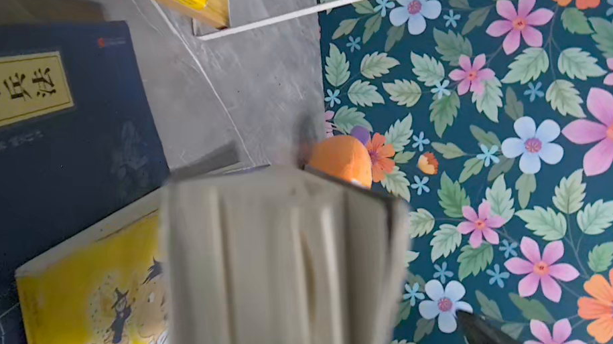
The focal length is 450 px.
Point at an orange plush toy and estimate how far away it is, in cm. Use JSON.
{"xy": [341, 157], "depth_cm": 63.6}
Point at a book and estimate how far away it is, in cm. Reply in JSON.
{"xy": [91, 288], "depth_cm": 23.9}
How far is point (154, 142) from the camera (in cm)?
33.8
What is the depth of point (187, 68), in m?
0.424
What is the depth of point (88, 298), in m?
0.237
